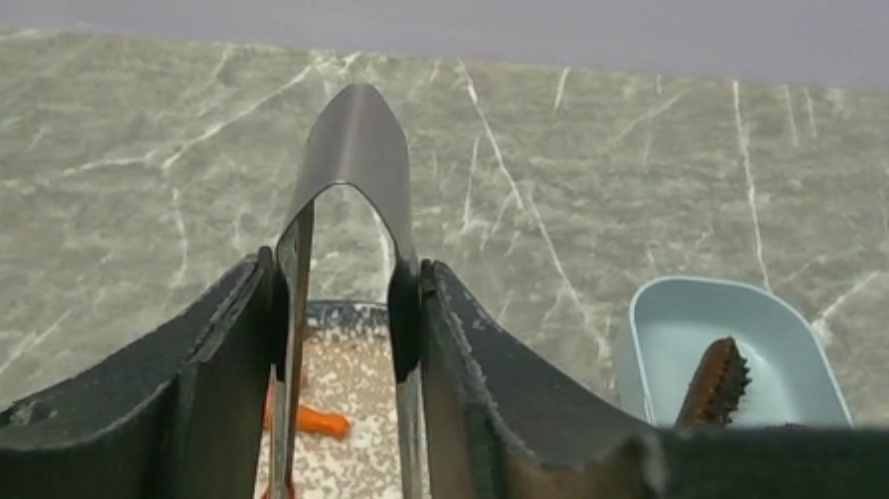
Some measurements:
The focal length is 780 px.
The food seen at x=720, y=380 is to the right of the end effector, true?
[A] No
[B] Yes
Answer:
[B] Yes
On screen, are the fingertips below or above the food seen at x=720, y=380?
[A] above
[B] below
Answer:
[A] above
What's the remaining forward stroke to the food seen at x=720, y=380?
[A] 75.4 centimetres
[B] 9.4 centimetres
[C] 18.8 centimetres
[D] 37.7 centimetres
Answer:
[B] 9.4 centimetres
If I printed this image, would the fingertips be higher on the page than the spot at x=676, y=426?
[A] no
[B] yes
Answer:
[B] yes
